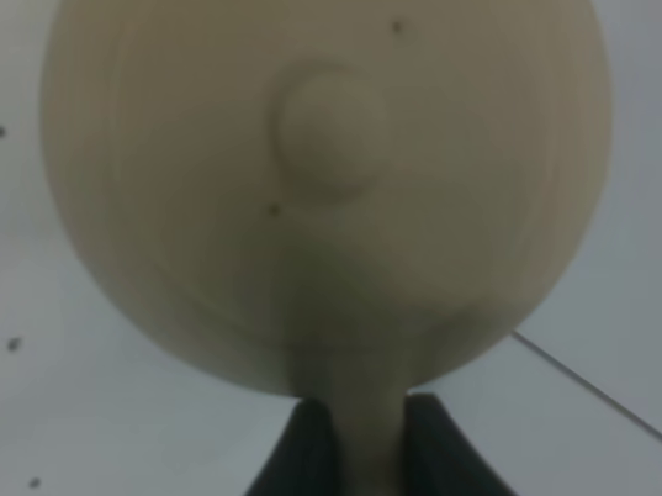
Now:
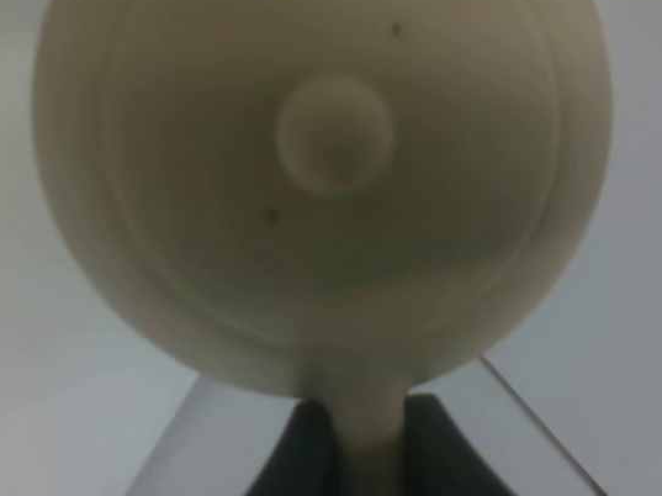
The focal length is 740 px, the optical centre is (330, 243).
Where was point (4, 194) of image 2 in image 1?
[118, 317]
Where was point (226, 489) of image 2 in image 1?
out of view
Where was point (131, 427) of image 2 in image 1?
out of view
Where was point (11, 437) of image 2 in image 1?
out of view
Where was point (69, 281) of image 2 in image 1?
[203, 408]
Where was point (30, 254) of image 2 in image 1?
[157, 379]
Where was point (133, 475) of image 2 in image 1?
out of view
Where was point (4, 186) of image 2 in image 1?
[117, 310]
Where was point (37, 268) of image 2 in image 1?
[168, 394]
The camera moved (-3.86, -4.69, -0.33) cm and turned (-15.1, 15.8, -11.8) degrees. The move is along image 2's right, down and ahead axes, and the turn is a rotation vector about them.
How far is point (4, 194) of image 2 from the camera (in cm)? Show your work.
Same point in image 1: (118, 317)
Lens distortion: small
With the camera's turn undone = (118, 317) rotated by (15.1, -15.8, 11.8) degrees = (-126, 42)
Shift in y = 42 - 194 = -152 px
Pixels from centre = 42 - 243 = -201 px
Depth = (focal length · move down - pixels from centre · move ahead) / shift = (740 · (-4.69) - (-201) · (-0.33)) / (-152) = (-3470.6 - 66.33) / (-152) = -3536.93 / (-152) = 23.3 cm
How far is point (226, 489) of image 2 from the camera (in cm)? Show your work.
Same point in image 1: out of view, so can't triangulate
Estimated depth ≈ 49.2 cm
